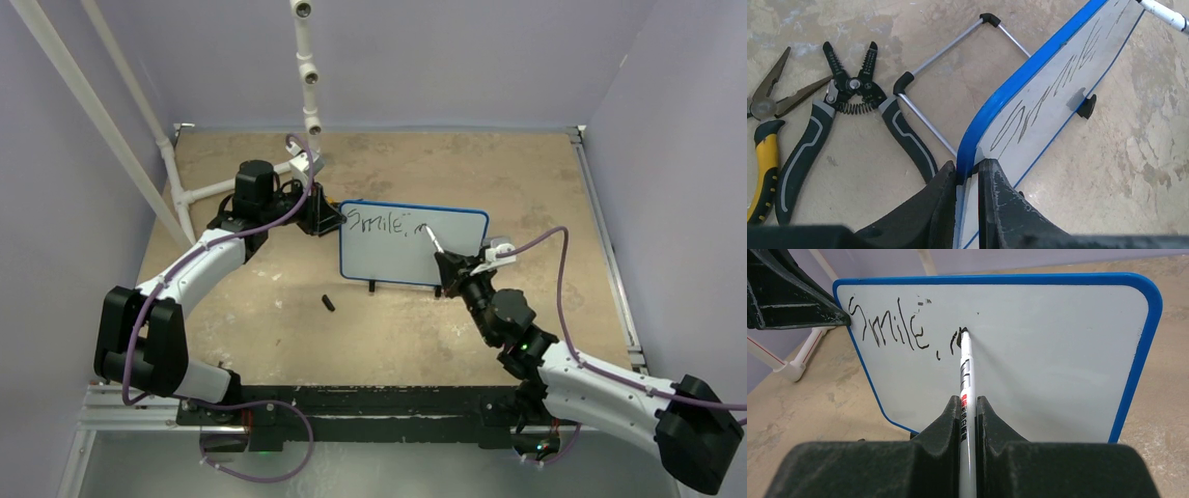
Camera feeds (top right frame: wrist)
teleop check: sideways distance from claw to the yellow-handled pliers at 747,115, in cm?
left by 19

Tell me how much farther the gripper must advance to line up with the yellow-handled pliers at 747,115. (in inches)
4

